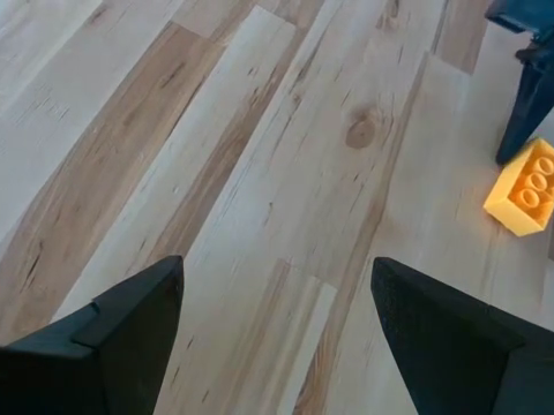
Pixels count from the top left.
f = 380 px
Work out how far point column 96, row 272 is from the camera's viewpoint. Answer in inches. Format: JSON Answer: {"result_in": 7.7}
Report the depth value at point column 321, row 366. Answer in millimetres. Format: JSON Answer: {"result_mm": 211}
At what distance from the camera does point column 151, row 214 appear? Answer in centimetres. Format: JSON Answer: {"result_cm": 21.1}
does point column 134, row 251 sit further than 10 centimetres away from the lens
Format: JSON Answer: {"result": true}
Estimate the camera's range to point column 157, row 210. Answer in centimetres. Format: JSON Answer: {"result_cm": 21.3}
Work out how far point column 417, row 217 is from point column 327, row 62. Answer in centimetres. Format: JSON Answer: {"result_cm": 12.8}
